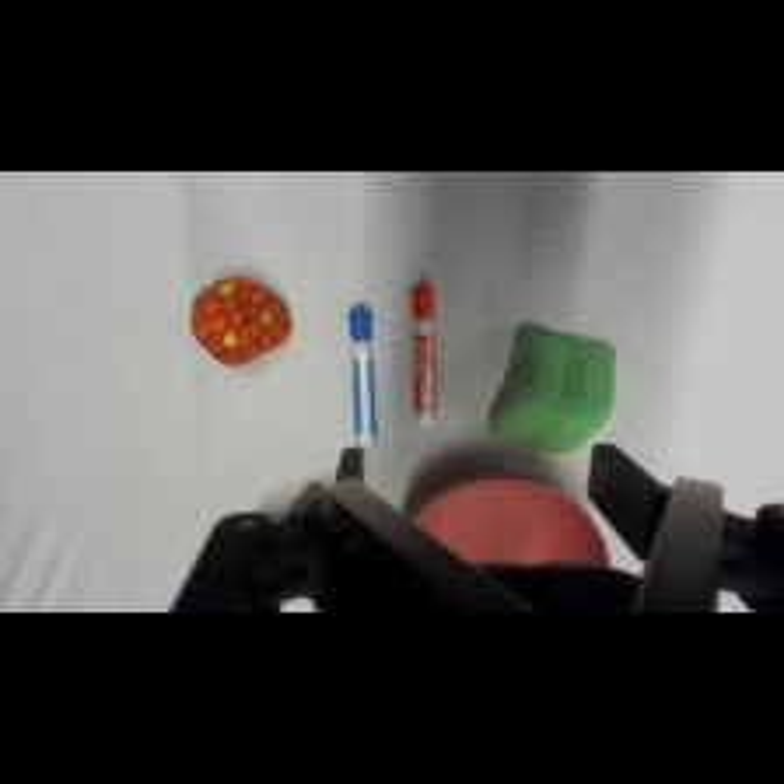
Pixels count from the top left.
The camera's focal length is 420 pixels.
how wide the ball is? Round it.
Answer: About 7 cm.
Farther one, the bowl or the ball?
Answer: The bowl.
Please determine how far apart the bowl at pixel (509, 526) and the ball at pixel (239, 320) are. Round it.
Answer: About 30 cm.
Distance from the blue marker at pixel (362, 372) to the block at pixel (554, 386)? Round it.
Answer: About 16 cm.
